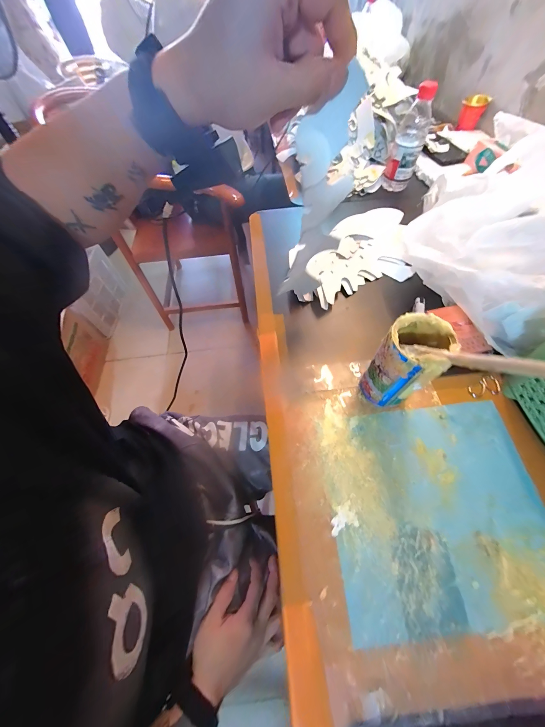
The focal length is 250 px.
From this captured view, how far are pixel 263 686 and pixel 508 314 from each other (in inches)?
45.55

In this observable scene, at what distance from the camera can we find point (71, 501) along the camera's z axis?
22.8 cm

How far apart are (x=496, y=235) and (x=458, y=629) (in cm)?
46.4

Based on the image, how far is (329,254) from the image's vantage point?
18.73 inches

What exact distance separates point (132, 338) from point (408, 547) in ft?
4.934

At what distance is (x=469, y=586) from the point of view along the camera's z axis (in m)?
0.256

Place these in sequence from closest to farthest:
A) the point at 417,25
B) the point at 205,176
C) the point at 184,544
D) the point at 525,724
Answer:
the point at 525,724
the point at 184,544
the point at 205,176
the point at 417,25

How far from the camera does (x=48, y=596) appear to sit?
19.3 centimetres

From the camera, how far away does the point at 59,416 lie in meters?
0.250

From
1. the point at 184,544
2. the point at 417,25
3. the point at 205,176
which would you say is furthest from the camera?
the point at 417,25

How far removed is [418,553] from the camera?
0.269 meters

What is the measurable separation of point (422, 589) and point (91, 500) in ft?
1.110

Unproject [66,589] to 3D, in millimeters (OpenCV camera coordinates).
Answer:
(-164, 180, 200)

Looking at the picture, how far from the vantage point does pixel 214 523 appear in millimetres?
417

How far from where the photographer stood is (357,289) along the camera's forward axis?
18.21 inches

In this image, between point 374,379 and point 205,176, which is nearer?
point 374,379

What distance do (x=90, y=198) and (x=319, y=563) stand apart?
17.58 inches

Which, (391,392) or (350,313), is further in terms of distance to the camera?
(350,313)

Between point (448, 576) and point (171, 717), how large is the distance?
14.63 inches

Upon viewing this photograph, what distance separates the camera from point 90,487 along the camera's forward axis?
24.2 cm

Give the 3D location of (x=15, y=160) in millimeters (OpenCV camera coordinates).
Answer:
(-247, -195, 241)

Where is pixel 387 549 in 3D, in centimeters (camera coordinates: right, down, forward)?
(12.4, 20.1, 27.2)

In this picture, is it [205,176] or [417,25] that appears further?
[417,25]
